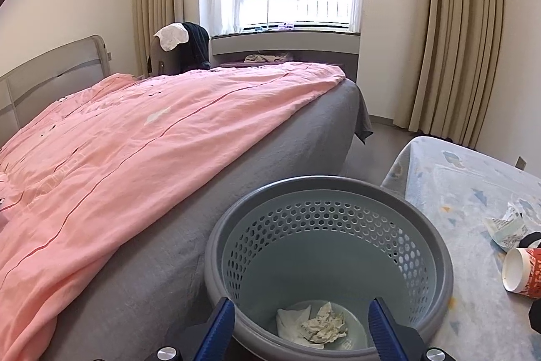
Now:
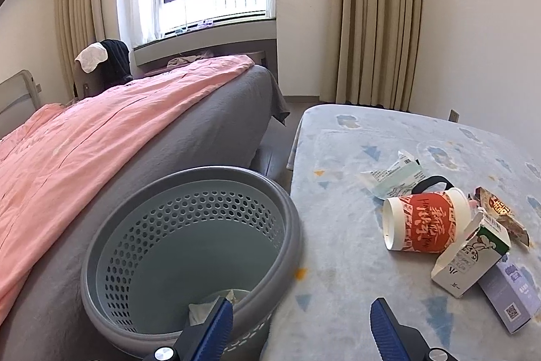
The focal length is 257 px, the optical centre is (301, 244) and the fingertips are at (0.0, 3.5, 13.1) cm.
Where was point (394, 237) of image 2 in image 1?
[520, 282]
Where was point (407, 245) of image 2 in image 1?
[525, 289]
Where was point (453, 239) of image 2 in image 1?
out of view
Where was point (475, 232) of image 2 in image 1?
out of view
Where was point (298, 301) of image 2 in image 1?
[452, 327]
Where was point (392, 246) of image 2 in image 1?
[514, 289]
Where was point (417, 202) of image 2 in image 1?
[538, 256]
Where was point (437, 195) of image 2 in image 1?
out of view
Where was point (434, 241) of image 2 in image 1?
out of view
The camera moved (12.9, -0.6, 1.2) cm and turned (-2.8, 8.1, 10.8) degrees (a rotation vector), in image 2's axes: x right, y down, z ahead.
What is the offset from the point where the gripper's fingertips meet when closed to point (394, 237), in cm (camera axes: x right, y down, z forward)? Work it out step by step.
Match in image 1: (520, 282)
Lens distortion: too large to triangulate
Depth ≈ 22.9 cm
Right of the camera ≈ 8.7 cm
Down from the camera ≈ -0.7 cm
Offset = (right, down, depth) - fingertips = (8.7, -0.7, 22.9) - (0.0, 3.5, 13.1) = (8.7, -4.2, 9.8) cm
Between the fingers? no
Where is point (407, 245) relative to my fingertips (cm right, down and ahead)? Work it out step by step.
Match in image 1: (525, 289)
Lens distortion: too large to triangulate
Depth ≈ 23.2 cm
Right of the camera ≈ 10.1 cm
Down from the camera ≈ 0.1 cm
Offset = (right, down, depth) - fingertips = (10.1, 0.1, 23.2) - (0.0, 3.5, 13.1) = (10.1, -3.4, 10.1) cm
Between the fingers? no
